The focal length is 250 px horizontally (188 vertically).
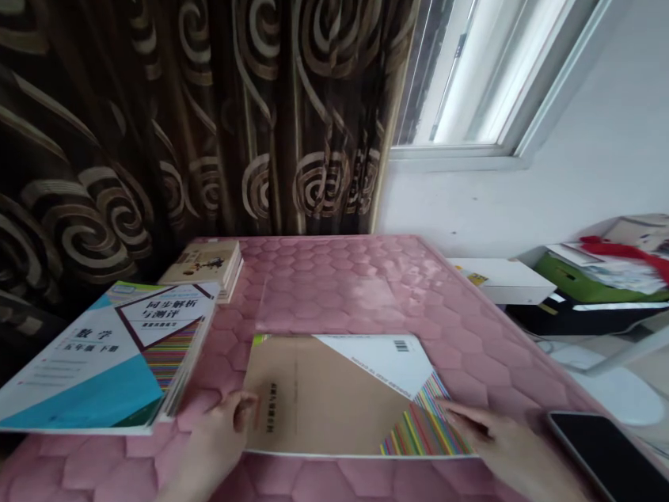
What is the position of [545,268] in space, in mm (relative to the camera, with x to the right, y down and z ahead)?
(977, 109, 1389)

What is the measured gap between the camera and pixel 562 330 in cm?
137.0

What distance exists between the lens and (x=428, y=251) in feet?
2.675

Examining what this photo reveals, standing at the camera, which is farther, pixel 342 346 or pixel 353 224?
pixel 353 224

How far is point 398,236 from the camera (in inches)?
35.47

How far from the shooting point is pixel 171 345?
341mm

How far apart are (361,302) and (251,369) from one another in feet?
0.956

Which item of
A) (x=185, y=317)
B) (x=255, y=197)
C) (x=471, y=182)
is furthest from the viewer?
(x=471, y=182)

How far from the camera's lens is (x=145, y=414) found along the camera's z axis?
0.249m

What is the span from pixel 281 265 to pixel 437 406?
0.487 m

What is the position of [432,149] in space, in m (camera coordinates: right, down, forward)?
(0.331, -0.470, 0.950)

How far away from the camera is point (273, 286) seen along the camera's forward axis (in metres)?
0.607

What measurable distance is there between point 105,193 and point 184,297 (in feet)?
0.971

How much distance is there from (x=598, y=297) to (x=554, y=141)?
875 millimetres

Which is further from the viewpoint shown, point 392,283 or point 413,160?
point 413,160

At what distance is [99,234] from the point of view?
0.377m

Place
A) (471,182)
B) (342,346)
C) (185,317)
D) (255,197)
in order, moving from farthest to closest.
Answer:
(471,182) → (255,197) → (342,346) → (185,317)

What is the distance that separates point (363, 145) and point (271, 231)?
45.9 cm

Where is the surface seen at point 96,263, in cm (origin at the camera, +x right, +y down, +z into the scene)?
(-44.1, 3.1, 39.1)

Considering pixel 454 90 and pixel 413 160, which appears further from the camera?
pixel 454 90

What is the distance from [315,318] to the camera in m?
0.520

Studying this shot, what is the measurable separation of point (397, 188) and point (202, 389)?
0.968 m

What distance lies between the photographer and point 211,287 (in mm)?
465
